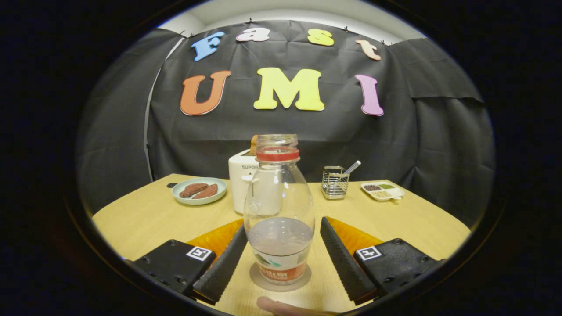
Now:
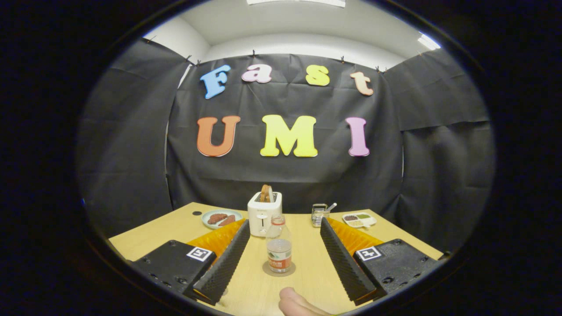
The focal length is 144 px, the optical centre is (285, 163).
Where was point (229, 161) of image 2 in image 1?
[215, 118]
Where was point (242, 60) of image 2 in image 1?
[237, 27]
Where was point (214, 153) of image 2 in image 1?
[199, 111]
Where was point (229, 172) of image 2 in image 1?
[215, 132]
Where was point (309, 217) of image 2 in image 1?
[318, 186]
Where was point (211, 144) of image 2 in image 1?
[196, 101]
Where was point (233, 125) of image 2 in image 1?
[222, 79]
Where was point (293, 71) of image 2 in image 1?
[293, 32]
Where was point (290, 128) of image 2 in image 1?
[290, 79]
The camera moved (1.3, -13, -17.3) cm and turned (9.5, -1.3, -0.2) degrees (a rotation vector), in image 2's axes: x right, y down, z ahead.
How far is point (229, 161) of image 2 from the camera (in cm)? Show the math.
In image 1: (215, 118)
Lens distortion: too large to triangulate
Estimated depth ≈ 82.5 cm
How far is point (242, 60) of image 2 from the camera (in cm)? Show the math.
In image 1: (237, 27)
Lens distortion: too large to triangulate
Estimated depth ≈ 88.0 cm
